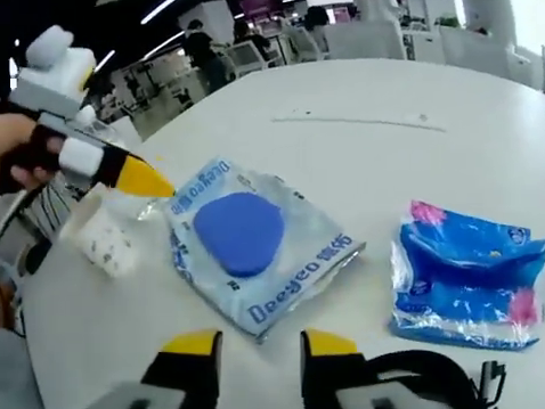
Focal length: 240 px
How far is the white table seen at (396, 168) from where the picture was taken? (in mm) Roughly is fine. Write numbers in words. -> two hundred thirty-seven millimetres
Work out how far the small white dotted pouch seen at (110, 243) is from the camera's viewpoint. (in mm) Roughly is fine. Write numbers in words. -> two hundred five millimetres
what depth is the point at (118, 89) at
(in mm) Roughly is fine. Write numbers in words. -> four thousand one hundred eight millimetres
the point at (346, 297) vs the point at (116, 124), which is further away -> the point at (116, 124)
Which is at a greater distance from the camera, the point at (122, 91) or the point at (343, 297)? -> the point at (122, 91)
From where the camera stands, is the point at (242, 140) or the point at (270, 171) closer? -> the point at (270, 171)
